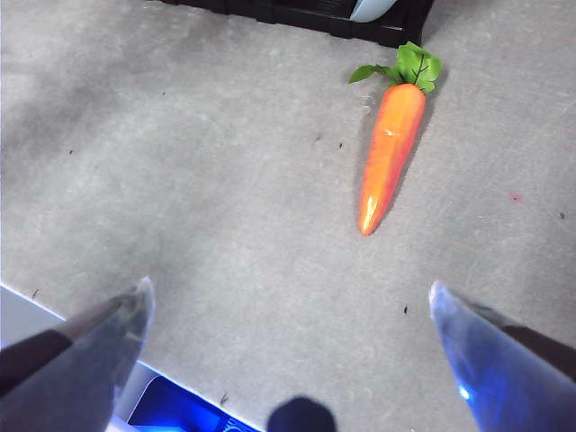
Operator: What's the camera's distance to point x=99, y=204?
Options: 418 mm | 1345 mm | 750 mm
Robot: 418 mm
Operator: What's the camera's distance to point x=373, y=130?
Options: 394 mm | 2236 mm | 1253 mm | 702 mm
Robot: 394 mm
Operator: What's the camera's distance to point x=550, y=133?
Options: 765 mm | 359 mm
Robot: 359 mm
Operator: What's the camera's distance to point x=334, y=339?
Options: 548 mm | 329 mm
Robot: 329 mm
Operator: What's the camera's distance to point x=41, y=198?
Options: 435 mm | 302 mm | 145 mm | 209 mm
Robot: 435 mm
